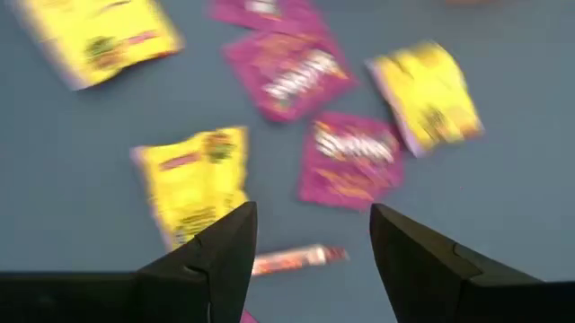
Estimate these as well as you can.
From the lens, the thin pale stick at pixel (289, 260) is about 20.3 cm away.
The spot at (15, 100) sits 19.1 cm from the camera.
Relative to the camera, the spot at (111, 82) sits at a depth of 20.3 cm.
